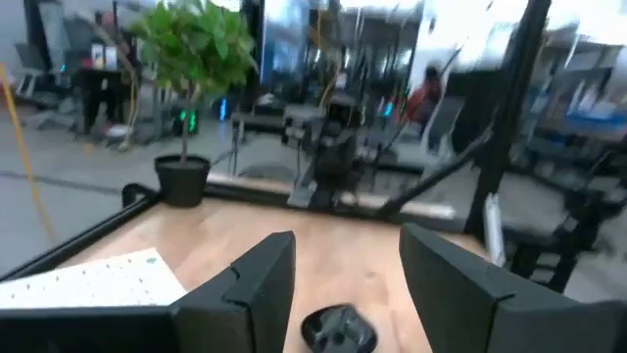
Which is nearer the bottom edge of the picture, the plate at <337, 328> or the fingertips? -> The plate at <337, 328> is nearer the bottom of the picture than the fingertips.
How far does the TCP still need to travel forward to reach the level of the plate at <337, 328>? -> 196 millimetres or so.
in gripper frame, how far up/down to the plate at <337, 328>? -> Move 240 millimetres down.
